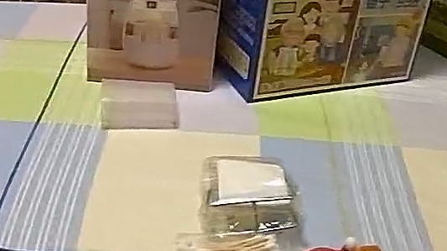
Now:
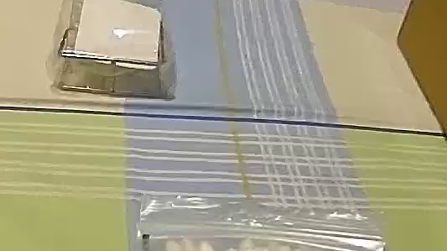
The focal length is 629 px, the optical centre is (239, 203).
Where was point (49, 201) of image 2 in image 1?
out of view
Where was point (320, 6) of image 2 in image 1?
[420, 153]
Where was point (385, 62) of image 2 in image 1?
out of view
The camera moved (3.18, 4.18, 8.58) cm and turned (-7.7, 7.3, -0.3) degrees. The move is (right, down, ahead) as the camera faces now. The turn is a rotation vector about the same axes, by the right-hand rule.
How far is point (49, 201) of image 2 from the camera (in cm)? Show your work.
Match in image 1: out of view, so can't triangulate
Estimated depth ~ 32.4 cm
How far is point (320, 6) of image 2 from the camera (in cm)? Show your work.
Match in image 1: (420, 153)
Lens distortion: too large to triangulate
Estimated depth ~ 52.8 cm
